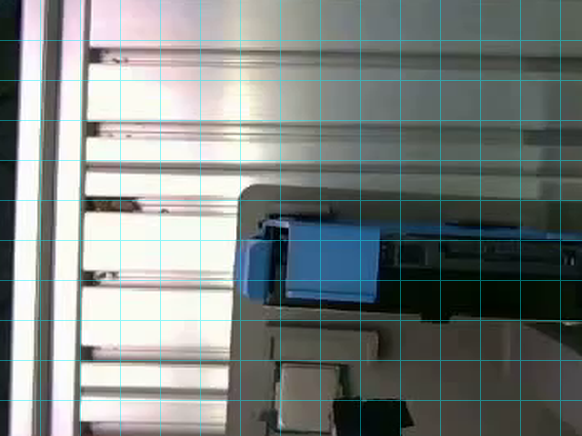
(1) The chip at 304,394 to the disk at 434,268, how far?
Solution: Approx. 0.163 m.
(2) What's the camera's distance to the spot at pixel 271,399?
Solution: Approx. 0.337 m.
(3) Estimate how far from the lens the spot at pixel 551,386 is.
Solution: Approx. 0.267 m.
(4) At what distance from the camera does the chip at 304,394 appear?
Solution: Approx. 0.330 m.
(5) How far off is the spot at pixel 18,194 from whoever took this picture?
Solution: Approx. 0.352 m.
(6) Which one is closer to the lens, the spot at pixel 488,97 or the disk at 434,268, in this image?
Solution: The disk at 434,268.
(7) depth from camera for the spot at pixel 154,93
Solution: Approx. 0.349 m.
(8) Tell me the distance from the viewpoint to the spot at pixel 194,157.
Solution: Approx. 0.348 m.
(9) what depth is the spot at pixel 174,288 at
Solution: Approx. 0.351 m.
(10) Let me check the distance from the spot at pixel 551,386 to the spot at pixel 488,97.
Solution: Approx. 0.153 m.
